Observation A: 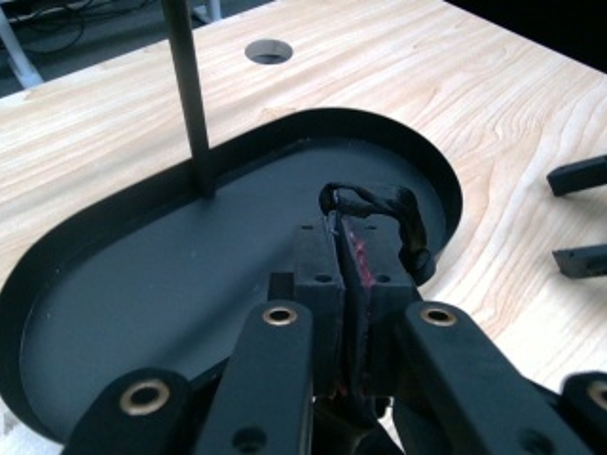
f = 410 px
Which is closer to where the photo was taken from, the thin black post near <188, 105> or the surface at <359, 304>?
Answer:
surface at <359, 304>
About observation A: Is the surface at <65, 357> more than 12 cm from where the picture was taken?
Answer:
yes
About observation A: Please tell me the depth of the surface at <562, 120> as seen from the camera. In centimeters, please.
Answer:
38.2
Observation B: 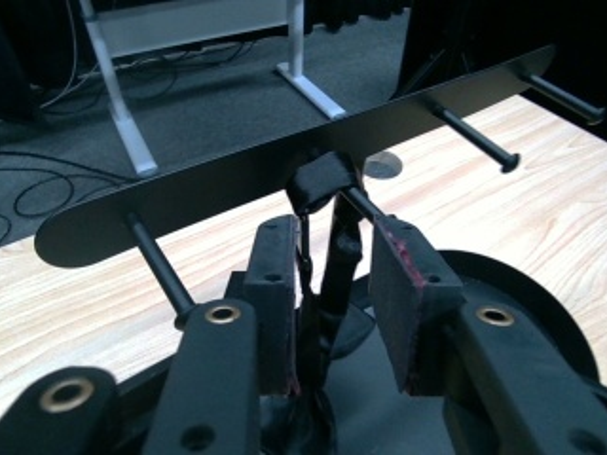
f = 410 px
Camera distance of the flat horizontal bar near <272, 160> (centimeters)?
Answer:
14.0
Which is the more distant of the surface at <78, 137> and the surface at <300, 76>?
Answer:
surface at <300, 76>
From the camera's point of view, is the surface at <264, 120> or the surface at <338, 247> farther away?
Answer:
surface at <264, 120>
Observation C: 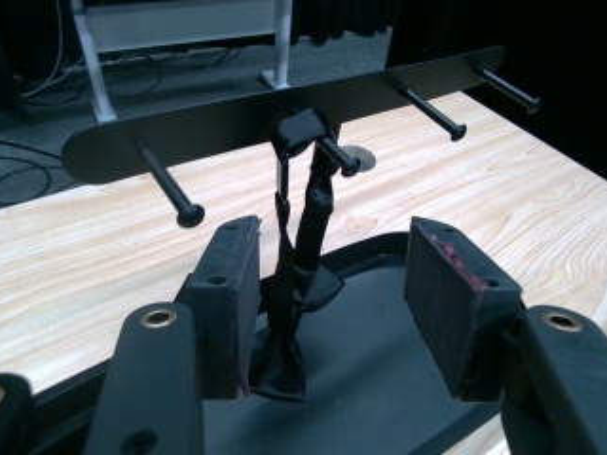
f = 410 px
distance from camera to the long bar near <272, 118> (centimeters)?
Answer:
17.3
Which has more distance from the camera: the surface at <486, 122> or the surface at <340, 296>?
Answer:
surface at <486, 122>
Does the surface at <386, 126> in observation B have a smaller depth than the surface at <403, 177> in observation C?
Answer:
yes
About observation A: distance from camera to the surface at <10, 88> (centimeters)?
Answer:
136.5
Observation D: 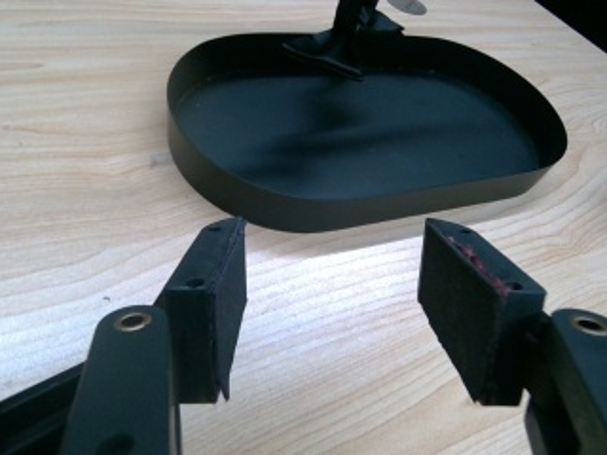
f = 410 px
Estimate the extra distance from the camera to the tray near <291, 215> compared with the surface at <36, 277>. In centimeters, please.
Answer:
3.8
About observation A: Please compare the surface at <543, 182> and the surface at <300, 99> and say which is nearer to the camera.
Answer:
surface at <543, 182>
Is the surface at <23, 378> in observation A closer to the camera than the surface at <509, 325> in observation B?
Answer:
no
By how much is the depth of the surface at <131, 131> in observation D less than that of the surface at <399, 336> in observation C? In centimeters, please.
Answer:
7.0
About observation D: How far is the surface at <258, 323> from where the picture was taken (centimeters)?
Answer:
19.3
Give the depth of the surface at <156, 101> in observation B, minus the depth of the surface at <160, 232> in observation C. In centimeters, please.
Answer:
127.4
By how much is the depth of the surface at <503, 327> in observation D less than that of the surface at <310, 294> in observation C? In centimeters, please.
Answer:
18.5
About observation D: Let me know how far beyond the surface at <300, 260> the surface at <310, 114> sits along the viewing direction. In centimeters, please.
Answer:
7.3
